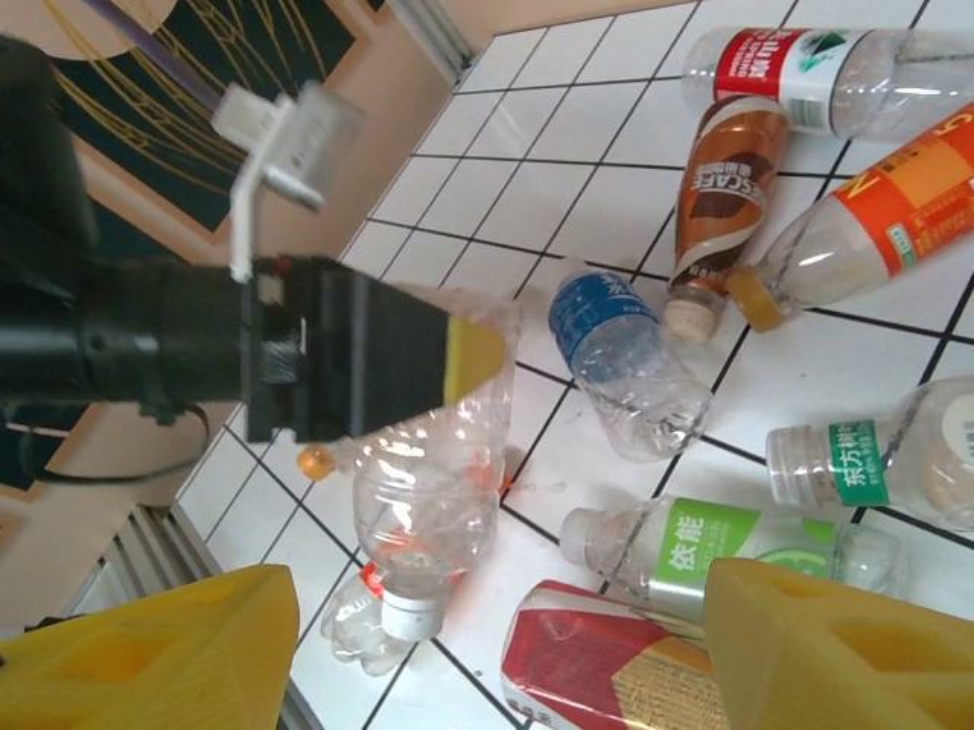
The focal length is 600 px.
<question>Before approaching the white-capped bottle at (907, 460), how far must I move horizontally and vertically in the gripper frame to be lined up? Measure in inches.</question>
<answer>Shift 7.0 inches right and 3.0 inches down.</answer>
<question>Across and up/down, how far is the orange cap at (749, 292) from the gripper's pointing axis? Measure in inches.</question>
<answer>It's 5.9 inches right and 1.6 inches down in the gripper's frame.</answer>
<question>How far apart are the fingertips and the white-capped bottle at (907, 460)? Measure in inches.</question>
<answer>That's about 9.5 inches.</answer>
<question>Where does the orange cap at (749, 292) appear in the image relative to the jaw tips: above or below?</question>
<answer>The orange cap at (749, 292) appears above the jaw tips in the image.</answer>
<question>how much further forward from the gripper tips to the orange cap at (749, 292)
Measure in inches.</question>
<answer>About 10.4 inches along the axis.</answer>
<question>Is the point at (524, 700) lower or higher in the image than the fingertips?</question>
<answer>In the image, the point at (524, 700) appears lower than the fingertips.</answer>
